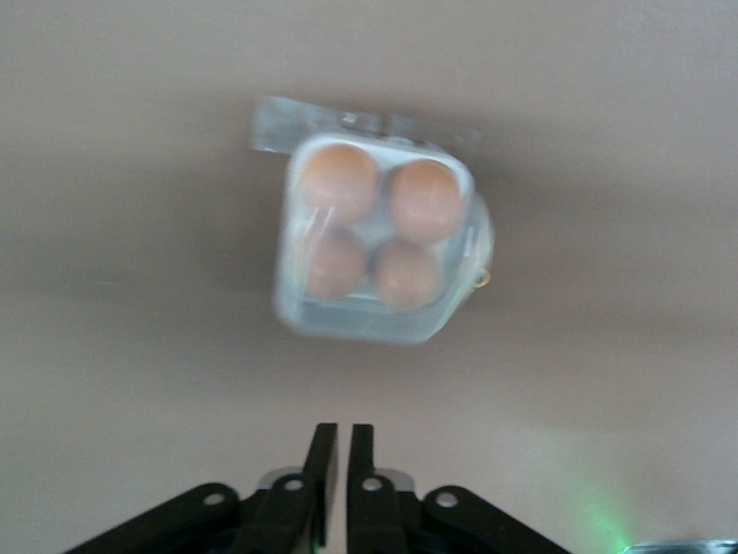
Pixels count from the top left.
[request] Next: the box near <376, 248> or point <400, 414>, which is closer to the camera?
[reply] The box near <376, 248>.
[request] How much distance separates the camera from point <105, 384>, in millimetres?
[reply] 332 mm.
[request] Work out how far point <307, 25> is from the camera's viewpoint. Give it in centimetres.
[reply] 22.9 cm.
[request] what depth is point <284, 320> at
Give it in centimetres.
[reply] 32.4 cm.
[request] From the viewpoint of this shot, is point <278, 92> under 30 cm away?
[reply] Yes.
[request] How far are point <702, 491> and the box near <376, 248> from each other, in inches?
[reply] 21.6 in.
